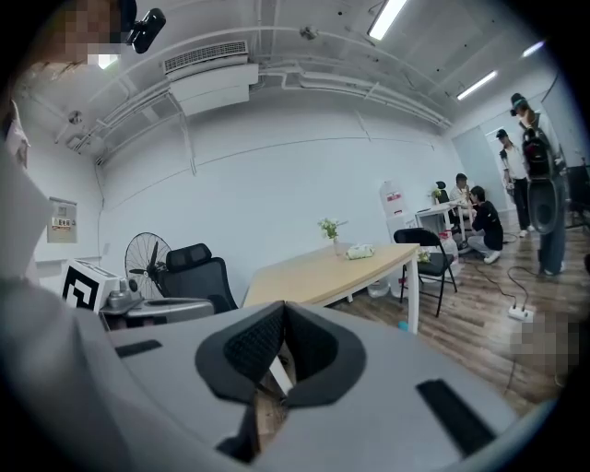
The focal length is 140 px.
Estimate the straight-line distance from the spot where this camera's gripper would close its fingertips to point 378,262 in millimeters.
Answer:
690

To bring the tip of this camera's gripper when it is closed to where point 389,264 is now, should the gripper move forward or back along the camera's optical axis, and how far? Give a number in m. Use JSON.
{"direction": "forward", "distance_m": 0.465}

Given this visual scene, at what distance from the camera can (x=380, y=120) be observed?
190.4 cm

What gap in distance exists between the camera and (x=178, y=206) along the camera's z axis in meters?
1.304

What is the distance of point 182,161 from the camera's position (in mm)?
1327

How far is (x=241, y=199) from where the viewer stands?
1.438m

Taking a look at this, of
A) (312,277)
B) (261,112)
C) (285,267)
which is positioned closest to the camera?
(312,277)

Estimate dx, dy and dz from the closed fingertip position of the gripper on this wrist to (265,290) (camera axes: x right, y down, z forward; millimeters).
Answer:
(-130, 252, 619)

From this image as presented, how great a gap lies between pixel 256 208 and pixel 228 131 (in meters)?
1.124

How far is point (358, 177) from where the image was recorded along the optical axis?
171.6 centimetres

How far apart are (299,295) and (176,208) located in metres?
1.608

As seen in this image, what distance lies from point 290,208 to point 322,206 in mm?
379

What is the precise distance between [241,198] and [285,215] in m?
0.506

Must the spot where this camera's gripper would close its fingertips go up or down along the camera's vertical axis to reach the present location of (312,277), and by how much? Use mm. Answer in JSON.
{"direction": "down", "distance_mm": 174}

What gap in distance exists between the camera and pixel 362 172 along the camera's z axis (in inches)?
68.34

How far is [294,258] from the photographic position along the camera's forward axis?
1.414 meters

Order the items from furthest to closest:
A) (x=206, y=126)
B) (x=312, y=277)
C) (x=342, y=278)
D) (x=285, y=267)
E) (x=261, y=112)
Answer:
(x=261, y=112), (x=206, y=126), (x=285, y=267), (x=312, y=277), (x=342, y=278)

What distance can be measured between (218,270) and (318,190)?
4.445 feet

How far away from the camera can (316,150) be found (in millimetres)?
1632

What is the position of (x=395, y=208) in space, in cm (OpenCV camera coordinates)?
(141.5, -35.2, 158.7)

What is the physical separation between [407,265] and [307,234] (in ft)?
3.368

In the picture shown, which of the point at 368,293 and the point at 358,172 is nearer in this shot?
the point at 368,293

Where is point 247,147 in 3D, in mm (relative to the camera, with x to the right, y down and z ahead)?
(-512, -1049, 1479)

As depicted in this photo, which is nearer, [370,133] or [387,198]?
[387,198]

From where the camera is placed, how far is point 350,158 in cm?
171.8

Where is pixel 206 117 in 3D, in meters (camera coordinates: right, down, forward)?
(-1.143, -1.619, 1.401)

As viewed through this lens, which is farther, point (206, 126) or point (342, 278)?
point (206, 126)
